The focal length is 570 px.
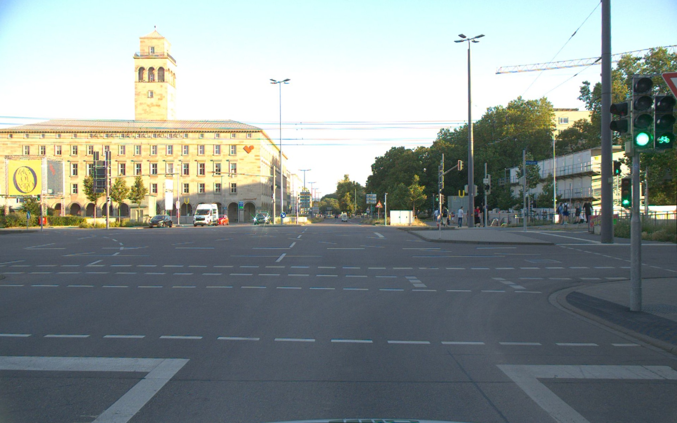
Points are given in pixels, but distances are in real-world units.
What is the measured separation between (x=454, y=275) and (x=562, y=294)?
326cm

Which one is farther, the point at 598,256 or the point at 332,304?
the point at 598,256

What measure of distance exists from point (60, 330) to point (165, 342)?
1662 millimetres

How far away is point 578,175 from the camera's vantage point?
70.7 meters

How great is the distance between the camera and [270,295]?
10.8 m

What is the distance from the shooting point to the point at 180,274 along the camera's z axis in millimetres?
14277

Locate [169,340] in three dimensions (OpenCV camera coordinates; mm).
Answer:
(-2136, 1546, 6983)

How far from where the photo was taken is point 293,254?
1999 cm

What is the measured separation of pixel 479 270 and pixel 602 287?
11.9ft

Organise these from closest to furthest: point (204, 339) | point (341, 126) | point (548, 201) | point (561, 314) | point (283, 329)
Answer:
point (204, 339), point (283, 329), point (561, 314), point (341, 126), point (548, 201)

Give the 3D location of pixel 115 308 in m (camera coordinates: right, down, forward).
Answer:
(-3.73, 1.55, 9.27)

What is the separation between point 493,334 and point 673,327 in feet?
8.85

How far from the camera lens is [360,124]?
116 ft

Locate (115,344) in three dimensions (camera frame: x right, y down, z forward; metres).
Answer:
(-2.71, 1.55, 6.76)

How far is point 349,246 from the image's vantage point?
941 inches

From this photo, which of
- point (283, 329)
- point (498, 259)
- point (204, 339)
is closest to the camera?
point (204, 339)

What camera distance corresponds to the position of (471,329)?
25.9ft

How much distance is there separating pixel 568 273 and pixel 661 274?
2229mm

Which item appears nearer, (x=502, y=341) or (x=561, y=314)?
(x=502, y=341)

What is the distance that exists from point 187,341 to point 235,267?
914 centimetres

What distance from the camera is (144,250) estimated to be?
22.7 meters

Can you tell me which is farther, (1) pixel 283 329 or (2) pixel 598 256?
(2) pixel 598 256

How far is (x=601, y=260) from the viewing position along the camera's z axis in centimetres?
1757
